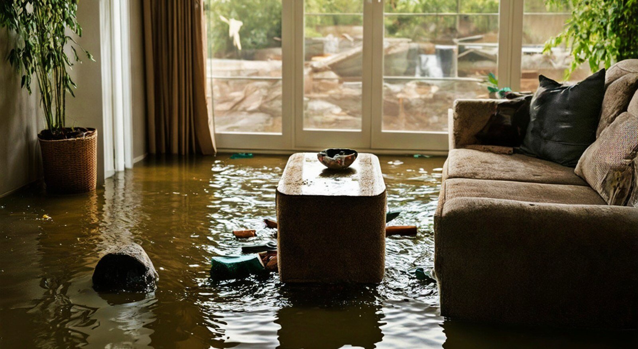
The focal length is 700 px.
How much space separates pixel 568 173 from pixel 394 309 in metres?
1.26

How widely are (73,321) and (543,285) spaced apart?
1666mm

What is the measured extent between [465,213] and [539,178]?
100cm

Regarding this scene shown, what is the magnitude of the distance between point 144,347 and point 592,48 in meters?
4.16

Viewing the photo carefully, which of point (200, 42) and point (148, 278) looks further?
point (200, 42)

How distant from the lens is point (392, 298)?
2.77m

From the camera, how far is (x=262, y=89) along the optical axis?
20.1 feet

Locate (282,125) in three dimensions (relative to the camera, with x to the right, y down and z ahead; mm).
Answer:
(-317, -427, 6168)

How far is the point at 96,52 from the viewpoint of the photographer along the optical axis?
15.9 feet

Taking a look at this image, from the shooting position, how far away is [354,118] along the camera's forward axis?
20.0 ft

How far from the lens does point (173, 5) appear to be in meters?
5.88

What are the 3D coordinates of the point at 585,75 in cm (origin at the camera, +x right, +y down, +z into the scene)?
(219, -81, 580)

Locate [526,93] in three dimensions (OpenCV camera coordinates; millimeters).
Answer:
(1303, -506, 4414)

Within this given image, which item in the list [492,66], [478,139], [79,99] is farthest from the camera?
[492,66]

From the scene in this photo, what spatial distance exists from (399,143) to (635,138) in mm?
3327

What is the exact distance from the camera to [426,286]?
9.53 ft

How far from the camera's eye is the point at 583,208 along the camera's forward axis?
7.99 ft

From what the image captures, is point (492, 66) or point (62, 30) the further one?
point (492, 66)

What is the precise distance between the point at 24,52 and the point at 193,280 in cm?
216

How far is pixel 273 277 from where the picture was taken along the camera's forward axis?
301 cm

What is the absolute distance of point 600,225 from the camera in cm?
237

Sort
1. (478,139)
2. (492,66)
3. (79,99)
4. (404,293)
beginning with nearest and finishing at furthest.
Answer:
(404,293), (478,139), (79,99), (492,66)
